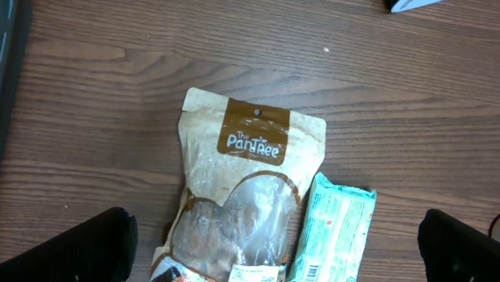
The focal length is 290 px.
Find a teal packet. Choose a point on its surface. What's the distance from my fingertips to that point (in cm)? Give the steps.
Where the fingertips would meet: at (267, 225), depth ≈ 9.5 cm
Teal packet: at (340, 210), depth ≈ 30.5 cm
Forward = object depth - fingertip depth = 30.5 - 9.5 = 21.0 cm
Right of the fingertips ≈ 7.7 cm
Down from the fingertips ≈ 5.8 cm
Total distance = √(forward² + right² + down²) = √(21.0² + 7.7² + 5.8²) = 23.1 cm
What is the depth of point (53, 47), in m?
0.279
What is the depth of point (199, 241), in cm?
27.4
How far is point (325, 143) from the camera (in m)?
0.329
